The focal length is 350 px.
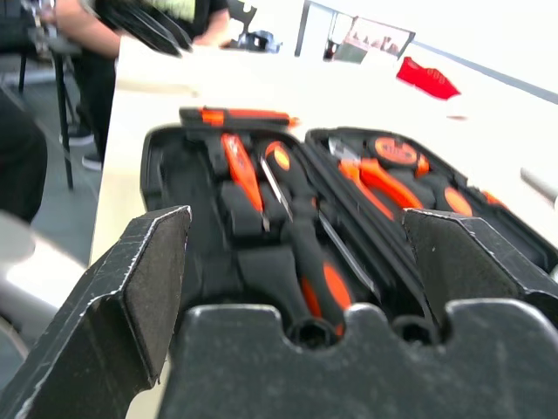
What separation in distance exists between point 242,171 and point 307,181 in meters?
0.05

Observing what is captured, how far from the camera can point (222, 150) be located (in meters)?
0.30

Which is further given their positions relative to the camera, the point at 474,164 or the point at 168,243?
the point at 474,164

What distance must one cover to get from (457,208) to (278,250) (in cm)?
16.8

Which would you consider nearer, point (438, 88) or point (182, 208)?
point (182, 208)

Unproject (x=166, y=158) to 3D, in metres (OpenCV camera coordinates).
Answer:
(-0.093, -0.042, 0.293)

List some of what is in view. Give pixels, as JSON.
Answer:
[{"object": "seated person", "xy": [89, 30]}]

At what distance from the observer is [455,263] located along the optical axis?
7.5 cm

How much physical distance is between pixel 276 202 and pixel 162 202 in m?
0.08

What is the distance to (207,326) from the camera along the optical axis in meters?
0.05

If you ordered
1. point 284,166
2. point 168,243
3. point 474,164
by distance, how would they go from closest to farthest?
point 168,243, point 284,166, point 474,164

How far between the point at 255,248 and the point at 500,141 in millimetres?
528

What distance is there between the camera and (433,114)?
0.63 metres

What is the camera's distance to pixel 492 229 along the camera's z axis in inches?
2.85

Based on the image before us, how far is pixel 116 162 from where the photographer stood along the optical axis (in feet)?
0.98

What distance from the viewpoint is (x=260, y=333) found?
1.90 inches

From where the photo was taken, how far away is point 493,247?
0.07 m

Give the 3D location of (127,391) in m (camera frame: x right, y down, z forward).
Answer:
(-0.027, 0.034, 0.063)
